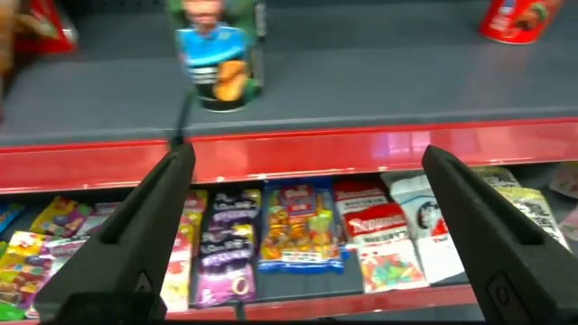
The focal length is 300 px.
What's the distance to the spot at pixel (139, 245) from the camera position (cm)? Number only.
7.9
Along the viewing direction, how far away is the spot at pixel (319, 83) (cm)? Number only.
29.8
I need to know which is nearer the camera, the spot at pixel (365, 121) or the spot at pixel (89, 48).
spot at pixel (365, 121)
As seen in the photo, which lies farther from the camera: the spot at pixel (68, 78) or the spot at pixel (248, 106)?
spot at pixel (68, 78)
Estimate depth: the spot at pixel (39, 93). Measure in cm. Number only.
30.0
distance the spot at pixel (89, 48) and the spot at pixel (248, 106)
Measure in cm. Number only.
25.0
